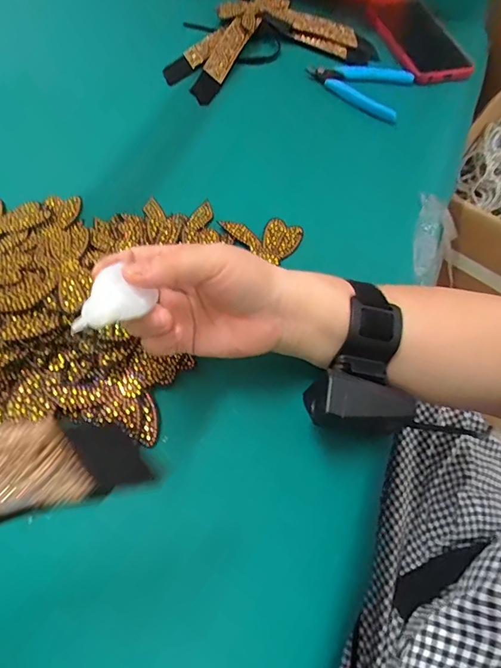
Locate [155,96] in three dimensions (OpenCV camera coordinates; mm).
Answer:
(-107, -270, 492)

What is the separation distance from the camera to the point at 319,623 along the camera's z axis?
0.36 m

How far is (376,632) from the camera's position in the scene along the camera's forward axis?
390 mm

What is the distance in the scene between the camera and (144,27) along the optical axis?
1.773 feet

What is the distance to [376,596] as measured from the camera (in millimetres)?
398

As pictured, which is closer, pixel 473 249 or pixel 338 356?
pixel 338 356

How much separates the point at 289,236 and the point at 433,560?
0.33 m

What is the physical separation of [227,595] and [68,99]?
0.56 meters

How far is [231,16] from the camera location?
20.43 inches

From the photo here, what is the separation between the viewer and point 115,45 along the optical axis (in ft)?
1.74

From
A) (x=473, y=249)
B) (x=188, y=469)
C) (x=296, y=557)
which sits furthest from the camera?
(x=473, y=249)

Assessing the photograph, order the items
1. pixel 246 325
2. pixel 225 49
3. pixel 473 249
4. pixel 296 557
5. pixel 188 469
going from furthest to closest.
pixel 473 249
pixel 225 49
pixel 296 557
pixel 188 469
pixel 246 325

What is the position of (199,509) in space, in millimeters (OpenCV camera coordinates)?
(-40, 139, 343)

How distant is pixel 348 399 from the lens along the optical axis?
272 mm

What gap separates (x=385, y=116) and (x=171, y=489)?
433 millimetres

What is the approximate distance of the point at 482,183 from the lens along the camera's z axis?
68.0 cm

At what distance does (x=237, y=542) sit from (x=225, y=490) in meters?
0.05

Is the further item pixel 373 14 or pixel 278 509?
pixel 373 14

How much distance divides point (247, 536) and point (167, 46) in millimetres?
545

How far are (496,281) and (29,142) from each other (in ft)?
2.01

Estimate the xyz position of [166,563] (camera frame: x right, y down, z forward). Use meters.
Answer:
(-0.066, 0.179, 0.339)

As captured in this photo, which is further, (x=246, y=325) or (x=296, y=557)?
(x=296, y=557)

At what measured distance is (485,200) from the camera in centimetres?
70.4
